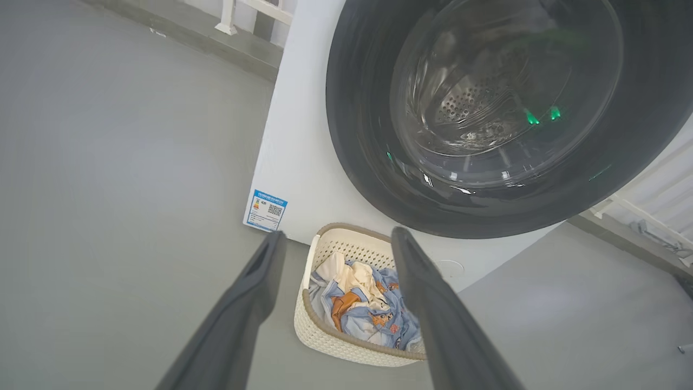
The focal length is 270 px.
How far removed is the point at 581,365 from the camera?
0.72m

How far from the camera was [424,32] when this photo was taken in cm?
33.4

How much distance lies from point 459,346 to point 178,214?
601 millimetres

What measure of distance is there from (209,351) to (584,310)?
4.216ft

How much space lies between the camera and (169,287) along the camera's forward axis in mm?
443

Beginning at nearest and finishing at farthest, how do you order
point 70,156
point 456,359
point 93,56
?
1. point 456,359
2. point 70,156
3. point 93,56

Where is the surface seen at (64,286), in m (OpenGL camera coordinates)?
(-0.417, -0.141, -0.380)

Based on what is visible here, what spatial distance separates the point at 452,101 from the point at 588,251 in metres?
1.43

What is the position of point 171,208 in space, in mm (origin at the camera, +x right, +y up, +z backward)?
(-353, -36, -543)

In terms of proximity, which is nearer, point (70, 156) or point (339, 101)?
point (339, 101)

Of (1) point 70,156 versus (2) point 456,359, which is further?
(1) point 70,156

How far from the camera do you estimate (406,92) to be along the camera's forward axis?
0.39 metres

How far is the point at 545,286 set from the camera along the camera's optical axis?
36.31 inches

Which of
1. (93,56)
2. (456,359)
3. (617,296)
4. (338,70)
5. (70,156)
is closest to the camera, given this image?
(456,359)

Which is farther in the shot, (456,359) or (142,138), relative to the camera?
(142,138)

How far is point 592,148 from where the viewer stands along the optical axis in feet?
1.26

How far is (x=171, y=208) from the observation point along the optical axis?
542 millimetres

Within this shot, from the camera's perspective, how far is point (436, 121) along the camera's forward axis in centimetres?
44.7

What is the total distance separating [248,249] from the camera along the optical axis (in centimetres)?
55.2

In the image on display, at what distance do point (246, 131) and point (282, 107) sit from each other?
47.9cm

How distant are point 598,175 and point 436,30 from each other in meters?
0.33

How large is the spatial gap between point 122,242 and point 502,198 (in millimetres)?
657

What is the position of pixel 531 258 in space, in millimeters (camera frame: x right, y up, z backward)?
(716, -260, -1016)
